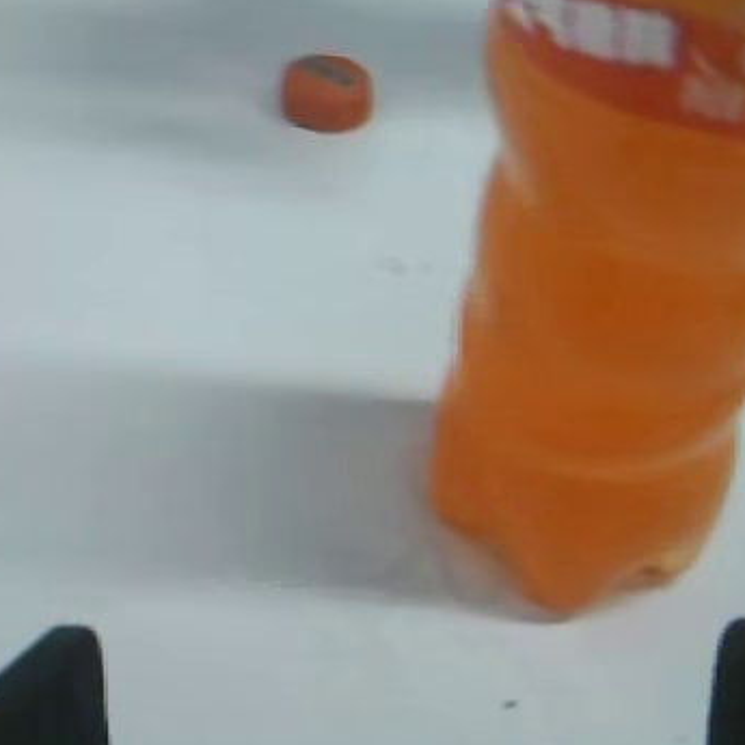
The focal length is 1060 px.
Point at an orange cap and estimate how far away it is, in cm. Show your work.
Location: (329, 89)
Opposite edges: (281, 92), (372, 92)
Apparent size = 372 - 281 = 91 px
True size ~ 2.9 cm
Distance = focal length * true size / apparent size = 1060 * 2.9 / 91 = 33.8 cm
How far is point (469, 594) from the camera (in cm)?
21.4
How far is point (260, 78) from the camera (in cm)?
35.1
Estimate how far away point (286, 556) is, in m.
0.217
